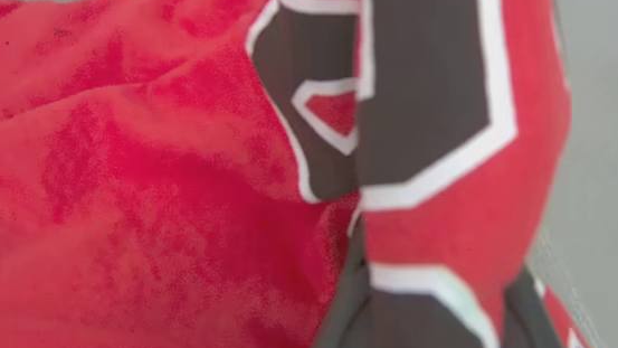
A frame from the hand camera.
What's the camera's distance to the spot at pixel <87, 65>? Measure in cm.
16.1 centimetres.
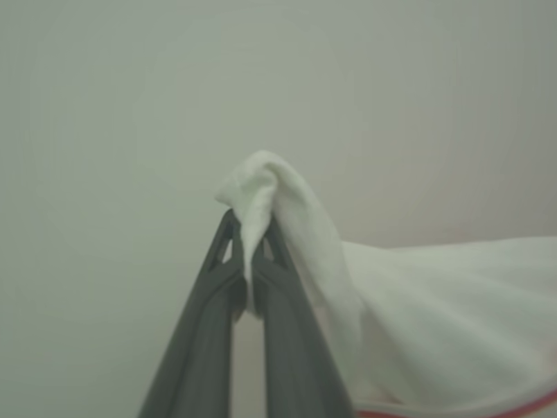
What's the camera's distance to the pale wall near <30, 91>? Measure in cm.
23.1 centimetres.
